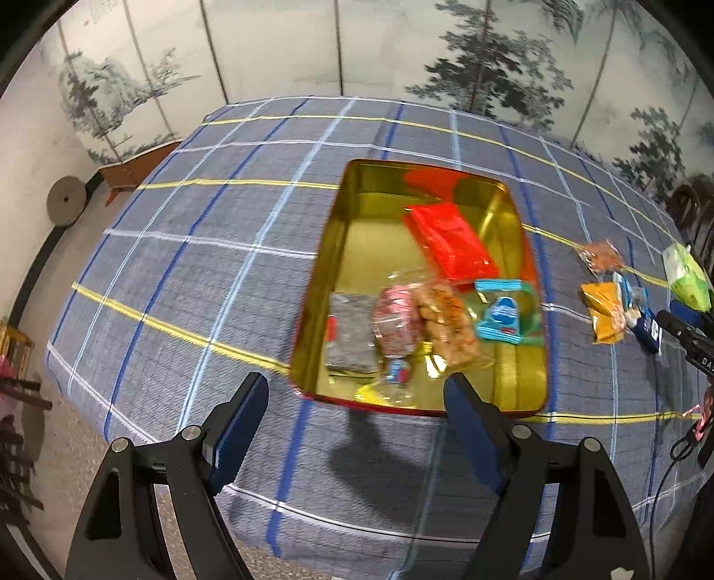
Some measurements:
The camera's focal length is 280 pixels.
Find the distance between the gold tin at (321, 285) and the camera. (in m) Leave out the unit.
0.213
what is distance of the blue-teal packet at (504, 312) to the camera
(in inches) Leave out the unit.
7.9
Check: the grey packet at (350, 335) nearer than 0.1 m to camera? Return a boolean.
False
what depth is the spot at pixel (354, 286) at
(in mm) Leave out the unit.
244
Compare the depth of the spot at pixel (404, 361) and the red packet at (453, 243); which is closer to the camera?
spot at pixel (404, 361)
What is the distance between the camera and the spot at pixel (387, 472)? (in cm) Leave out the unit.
17.2
